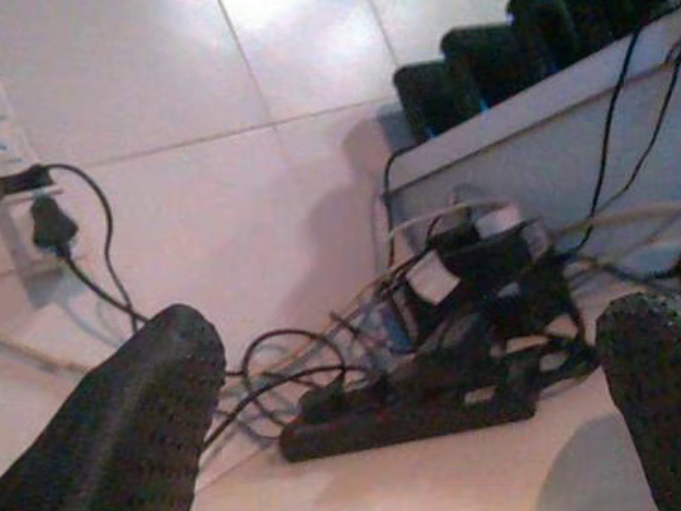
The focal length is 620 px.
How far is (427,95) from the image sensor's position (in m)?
0.78

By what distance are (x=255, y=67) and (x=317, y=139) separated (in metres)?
0.11

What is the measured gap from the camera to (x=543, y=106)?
23.71 inches

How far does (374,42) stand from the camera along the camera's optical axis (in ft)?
2.89

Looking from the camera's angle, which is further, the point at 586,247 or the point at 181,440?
the point at 586,247

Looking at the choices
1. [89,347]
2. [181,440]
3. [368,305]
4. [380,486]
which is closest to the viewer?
[181,440]

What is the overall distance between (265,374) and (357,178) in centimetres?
29.9

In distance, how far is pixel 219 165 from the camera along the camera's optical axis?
67.2 cm

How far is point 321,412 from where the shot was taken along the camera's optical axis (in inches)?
20.33

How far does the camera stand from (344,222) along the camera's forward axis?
74.5 centimetres

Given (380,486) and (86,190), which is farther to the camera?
(86,190)

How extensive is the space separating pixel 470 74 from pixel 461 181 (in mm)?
129

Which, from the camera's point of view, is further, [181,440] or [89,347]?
[89,347]

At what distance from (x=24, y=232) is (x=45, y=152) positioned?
0.276ft

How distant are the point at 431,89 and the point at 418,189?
5.07 inches

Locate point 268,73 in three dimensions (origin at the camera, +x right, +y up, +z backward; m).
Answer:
(-0.086, 0.220, -0.751)

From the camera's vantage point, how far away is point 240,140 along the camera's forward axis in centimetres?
69.9

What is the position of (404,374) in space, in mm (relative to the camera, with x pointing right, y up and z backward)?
(52, -96, -481)

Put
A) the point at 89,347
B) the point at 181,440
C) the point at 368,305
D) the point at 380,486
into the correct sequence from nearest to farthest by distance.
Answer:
the point at 181,440
the point at 380,486
the point at 89,347
the point at 368,305

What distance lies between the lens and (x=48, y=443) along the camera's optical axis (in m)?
0.07

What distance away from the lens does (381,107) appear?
0.86 m

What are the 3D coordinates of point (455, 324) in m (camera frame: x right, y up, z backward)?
(0.105, -0.063, -0.543)

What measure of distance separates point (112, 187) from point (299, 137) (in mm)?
246
